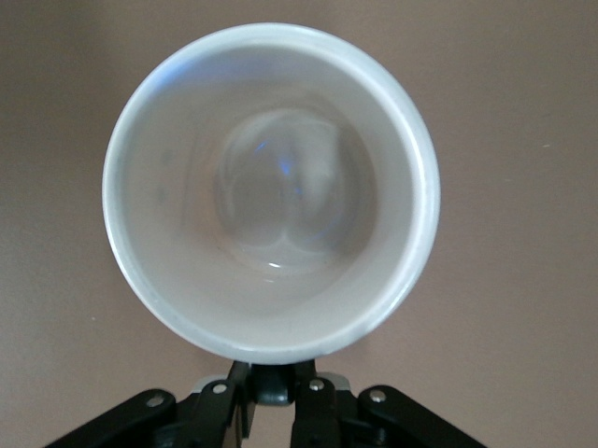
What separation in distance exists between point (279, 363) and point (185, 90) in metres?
0.09

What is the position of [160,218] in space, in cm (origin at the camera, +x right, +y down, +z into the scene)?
(-4.9, -0.2, 12.4)

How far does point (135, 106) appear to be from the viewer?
3.95 inches

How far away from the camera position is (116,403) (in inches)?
8.09

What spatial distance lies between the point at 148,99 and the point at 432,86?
14.0 centimetres

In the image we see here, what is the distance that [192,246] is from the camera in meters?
0.15

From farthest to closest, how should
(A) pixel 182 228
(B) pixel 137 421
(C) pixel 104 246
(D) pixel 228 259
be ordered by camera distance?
(C) pixel 104 246 > (D) pixel 228 259 > (A) pixel 182 228 > (B) pixel 137 421

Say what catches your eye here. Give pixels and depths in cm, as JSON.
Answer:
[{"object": "white mug", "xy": [271, 192], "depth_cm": 18.4}]

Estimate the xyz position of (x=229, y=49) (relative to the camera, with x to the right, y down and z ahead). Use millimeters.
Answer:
(-20, -50, 101)

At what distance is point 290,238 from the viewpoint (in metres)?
0.19

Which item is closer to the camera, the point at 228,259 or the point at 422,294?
the point at 228,259

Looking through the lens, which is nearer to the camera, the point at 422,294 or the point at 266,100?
the point at 266,100

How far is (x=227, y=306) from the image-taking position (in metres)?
0.12

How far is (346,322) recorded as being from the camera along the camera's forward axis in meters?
0.10

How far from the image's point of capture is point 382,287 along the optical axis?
10.7 centimetres

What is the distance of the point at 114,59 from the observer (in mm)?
183

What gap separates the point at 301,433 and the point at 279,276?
9.7 cm

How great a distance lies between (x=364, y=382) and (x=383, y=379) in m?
0.01
